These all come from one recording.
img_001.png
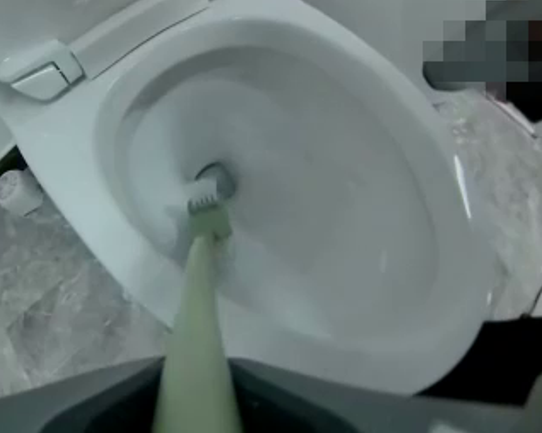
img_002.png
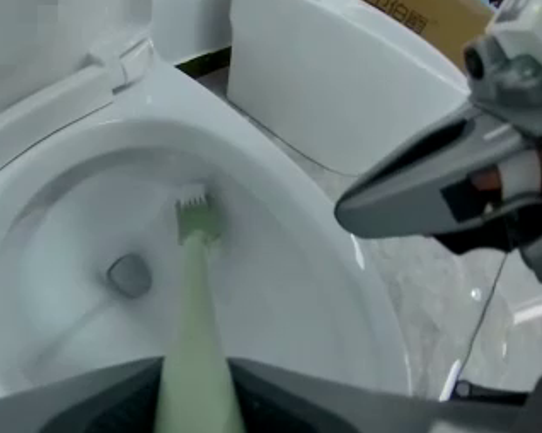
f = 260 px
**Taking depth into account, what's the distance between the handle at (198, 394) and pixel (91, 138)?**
25.7 centimeters.

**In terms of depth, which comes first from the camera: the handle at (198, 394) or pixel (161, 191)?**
The handle at (198, 394).

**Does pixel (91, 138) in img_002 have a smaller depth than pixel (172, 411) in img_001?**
No.

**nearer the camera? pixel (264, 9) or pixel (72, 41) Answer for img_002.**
Pixel (72, 41).

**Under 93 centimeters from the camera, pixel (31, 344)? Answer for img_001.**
Yes.

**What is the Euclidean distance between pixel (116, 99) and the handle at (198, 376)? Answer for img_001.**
27.5 centimeters.

